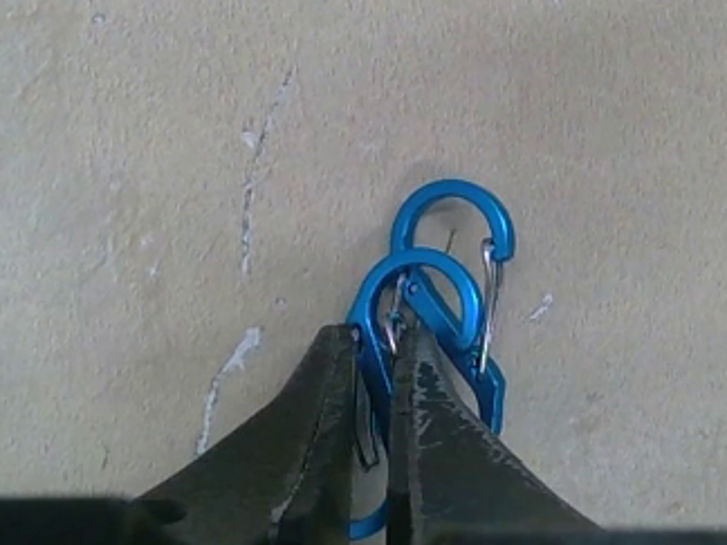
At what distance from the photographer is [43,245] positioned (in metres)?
0.150

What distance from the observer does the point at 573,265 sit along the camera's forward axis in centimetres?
16.5

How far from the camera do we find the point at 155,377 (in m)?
0.154

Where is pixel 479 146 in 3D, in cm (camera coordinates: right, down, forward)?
(2.2, -2.3, 16.0)

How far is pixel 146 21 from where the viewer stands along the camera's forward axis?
0.149 metres

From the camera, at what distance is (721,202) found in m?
0.169

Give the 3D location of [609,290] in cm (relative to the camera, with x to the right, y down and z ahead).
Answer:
(4.7, 0.3, 16.6)

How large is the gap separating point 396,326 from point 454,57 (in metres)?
0.050

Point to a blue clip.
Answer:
(456,245)

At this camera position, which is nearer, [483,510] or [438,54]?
[483,510]

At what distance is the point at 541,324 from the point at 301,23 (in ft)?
0.233

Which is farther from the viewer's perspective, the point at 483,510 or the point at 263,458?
the point at 263,458

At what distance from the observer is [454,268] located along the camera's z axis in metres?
0.155

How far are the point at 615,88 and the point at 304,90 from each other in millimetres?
60

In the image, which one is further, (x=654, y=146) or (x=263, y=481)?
(x=654, y=146)

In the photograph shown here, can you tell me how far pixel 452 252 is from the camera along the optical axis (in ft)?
0.527

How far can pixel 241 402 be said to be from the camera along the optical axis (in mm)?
157

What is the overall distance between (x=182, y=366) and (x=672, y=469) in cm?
9.6
